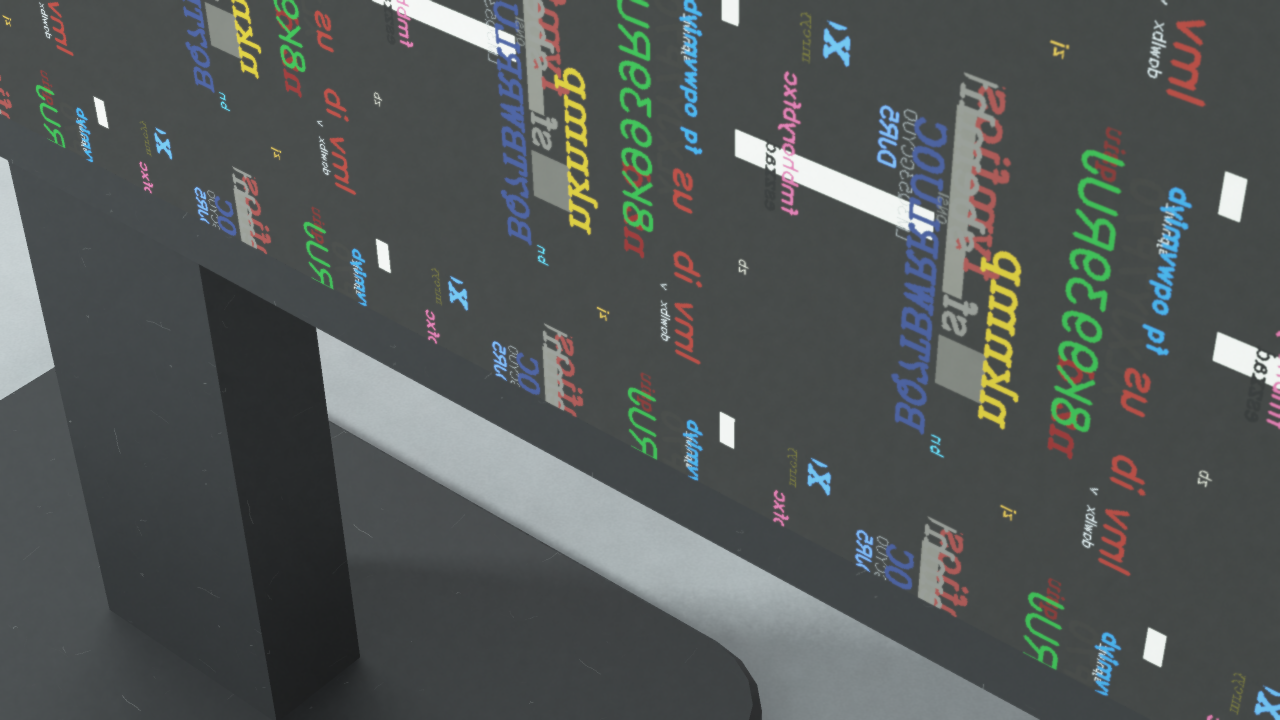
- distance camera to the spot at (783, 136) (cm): 28.1
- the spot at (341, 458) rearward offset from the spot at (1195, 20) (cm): 32.0
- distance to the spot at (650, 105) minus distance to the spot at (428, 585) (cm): -22.3
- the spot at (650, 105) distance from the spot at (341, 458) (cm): 27.5
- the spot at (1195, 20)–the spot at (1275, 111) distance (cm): 1.2
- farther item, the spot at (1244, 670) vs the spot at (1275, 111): spot at (1244, 670)
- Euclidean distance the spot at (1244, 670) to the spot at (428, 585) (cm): 27.2
